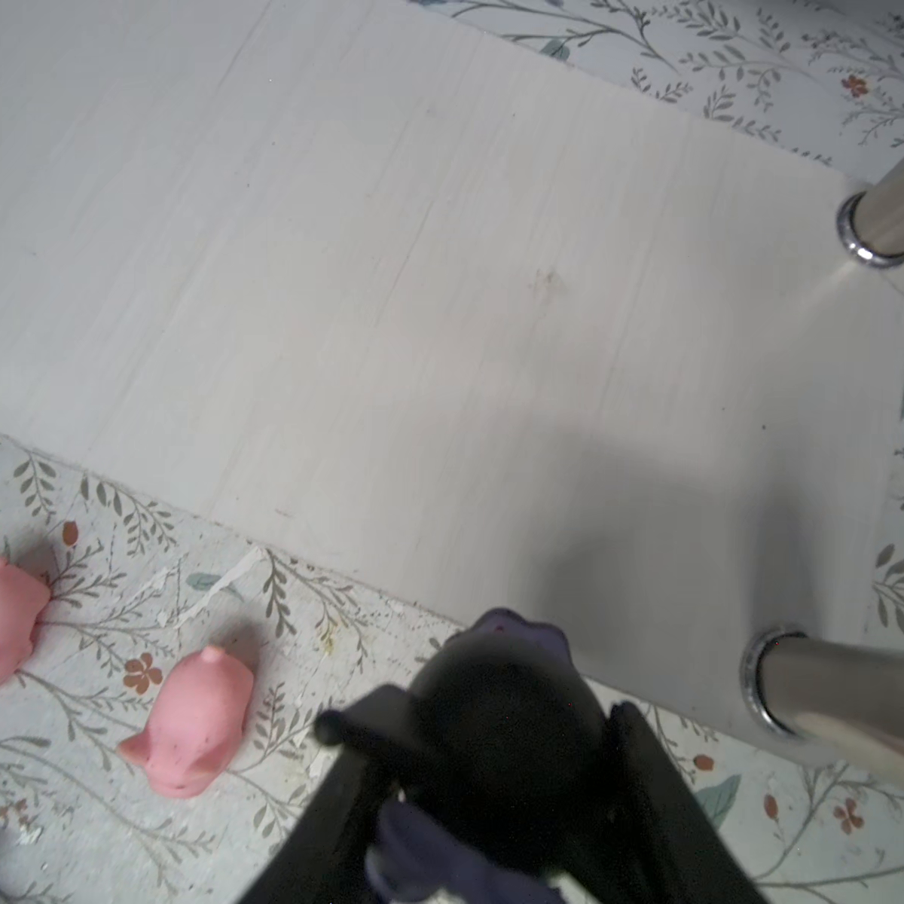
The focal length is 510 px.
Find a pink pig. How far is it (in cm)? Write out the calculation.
Location: (188, 742)
Endpoints: (156, 698), (234, 752)
Apparent size = √((234 - 156)² + (752 - 698)²) = 95 px
Real size ≈ 3.2 cm
Distance from the camera = focal length · real size / apparent size = 510 · 3.2 / 95 = 17.2 cm
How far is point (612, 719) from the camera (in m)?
0.083
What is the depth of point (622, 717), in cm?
8.1
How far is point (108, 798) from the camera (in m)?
0.190
